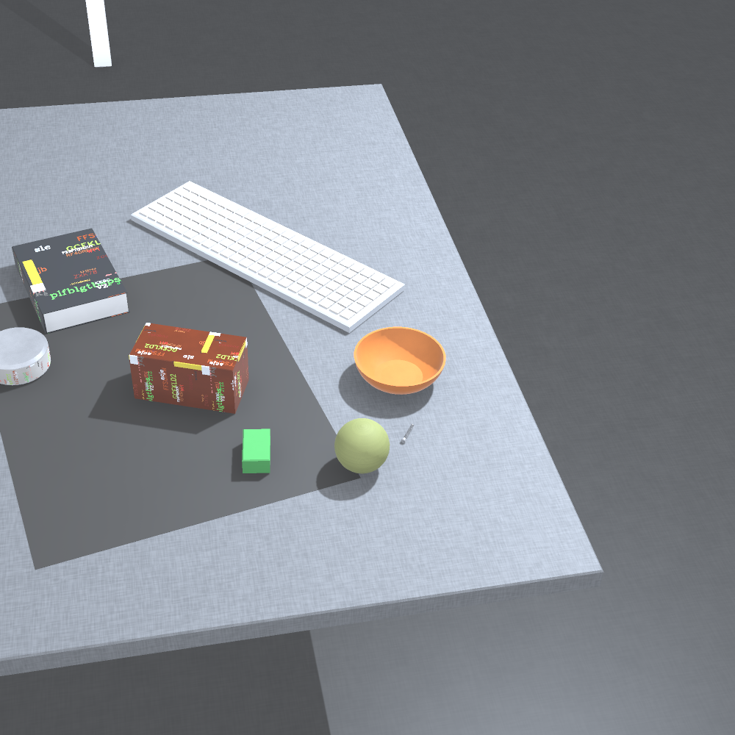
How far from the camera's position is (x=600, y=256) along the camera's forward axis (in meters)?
2.961

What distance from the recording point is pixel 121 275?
1.673m

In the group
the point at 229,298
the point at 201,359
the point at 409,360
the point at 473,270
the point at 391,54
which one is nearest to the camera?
the point at 201,359

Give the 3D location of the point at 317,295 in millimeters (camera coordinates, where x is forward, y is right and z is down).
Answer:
(1623, -71, -102)

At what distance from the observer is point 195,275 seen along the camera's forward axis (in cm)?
167.8

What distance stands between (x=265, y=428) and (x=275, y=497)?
0.390 ft

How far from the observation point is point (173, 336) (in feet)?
4.769

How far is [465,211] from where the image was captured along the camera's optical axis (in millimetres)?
3103

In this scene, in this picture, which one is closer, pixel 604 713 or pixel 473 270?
pixel 604 713

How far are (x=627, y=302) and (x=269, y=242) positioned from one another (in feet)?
4.425

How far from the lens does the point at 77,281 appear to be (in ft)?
5.247

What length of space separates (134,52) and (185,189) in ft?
7.004

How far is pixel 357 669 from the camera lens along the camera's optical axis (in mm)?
1988

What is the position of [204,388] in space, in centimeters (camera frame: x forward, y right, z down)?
(143.7, -20.5, 2.6)

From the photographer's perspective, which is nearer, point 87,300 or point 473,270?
point 87,300

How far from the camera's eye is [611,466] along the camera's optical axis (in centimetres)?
238.5

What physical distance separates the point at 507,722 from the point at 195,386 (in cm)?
87.6
